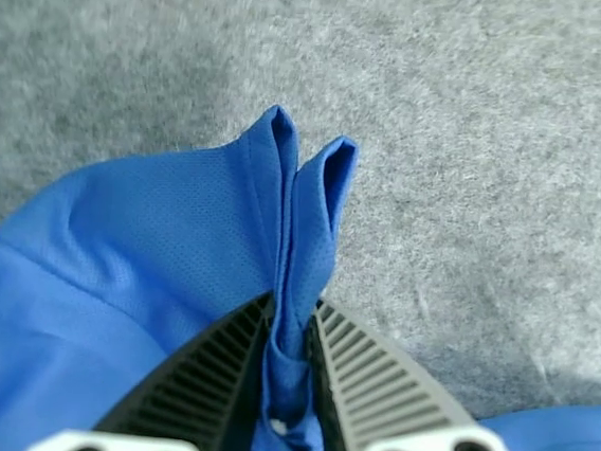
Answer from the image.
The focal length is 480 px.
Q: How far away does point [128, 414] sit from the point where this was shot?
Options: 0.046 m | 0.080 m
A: 0.080 m
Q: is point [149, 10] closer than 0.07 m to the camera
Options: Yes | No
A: No
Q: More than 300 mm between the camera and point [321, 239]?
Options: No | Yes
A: No
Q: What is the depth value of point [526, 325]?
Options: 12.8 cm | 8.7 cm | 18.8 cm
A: 18.8 cm
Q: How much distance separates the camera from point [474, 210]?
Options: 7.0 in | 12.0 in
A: 7.0 in
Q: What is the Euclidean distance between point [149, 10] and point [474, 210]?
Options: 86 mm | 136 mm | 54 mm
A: 136 mm
